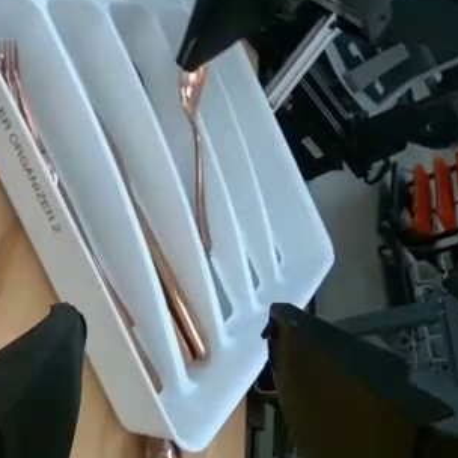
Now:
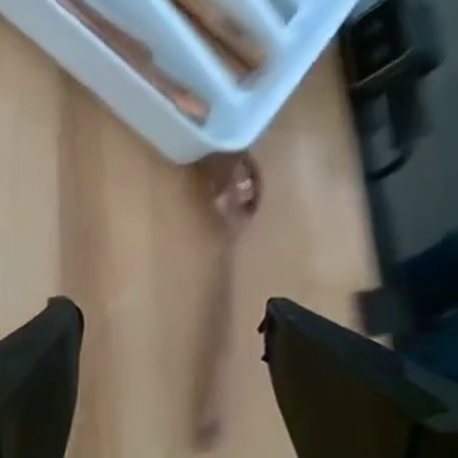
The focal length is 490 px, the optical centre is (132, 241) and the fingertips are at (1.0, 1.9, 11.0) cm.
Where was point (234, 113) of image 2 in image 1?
[182, 399]
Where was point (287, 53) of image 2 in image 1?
[228, 362]
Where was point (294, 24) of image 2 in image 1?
[231, 325]
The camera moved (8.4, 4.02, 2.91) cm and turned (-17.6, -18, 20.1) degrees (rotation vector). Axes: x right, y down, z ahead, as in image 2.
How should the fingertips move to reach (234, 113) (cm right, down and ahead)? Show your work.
Match in image 1: (182, 399)
Lens distortion: small
Without the rotation = (182, 399) rotated by (17.6, 18, -20.1) degrees = (369, 197)
Parallax in x = 369 − 234 = 135 px
Pixels from centre = 369 − 132 = 237 px
Depth = (focal length × move right − pixels from centre × move ahead) / parallax = (490 × 8.4 − 237 × 2.91) / 135 = (4116 − 689.67) / 135 = 3426.33 / 135 = 25.4 cm
Right of the camera = (x − centre x) × depth / focal length = (234 − 132) × 25.4 / 490 = 5.3 cm
Down from the camera = (y − centre y) × depth / focal length = (113 − 241) × 25.4 / 490 = -6.6 cm
Offset = (right, down, depth) − fingertips = (5.3, -6.6, 25.4) − (1.0, 1.9, 11.0) = (4.3, -8.5, 14.4) cm
Between the fingers? no
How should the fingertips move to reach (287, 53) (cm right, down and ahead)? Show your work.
Match in image 1: (228, 362)
Lens distortion: small
Without the rotation = (228, 362) rotated by (17.6, 18, -20.1) degrees = (413, 143)
Parallax in x = 413 − 287 = 126 px
Pixels from centre = 413 − 132 = 281 px
Depth = (focal length × move right − pixels from centre × move ahead) / parallax = (490 × 8.4 − 281 × 2.91) / 126 = (4116 − 817.71) / 126 = 3298.29 / 126 = 26.2 cm
Right of the camera = (x − centre x) × depth / focal length = (287 − 132) × 26.2 / 490 = 8.3 cm
Down from the camera = (y − centre y) × depth / focal length = (53 − 241) × 26.2 / 490 = -10.1 cm
Offset = (right, down, depth) − fingertips = (8.3, -10.1, 26.2) − (1.0, 1.9, 11.0) = (7.3, -12.0, 15.2) cm
Between the fingers? no
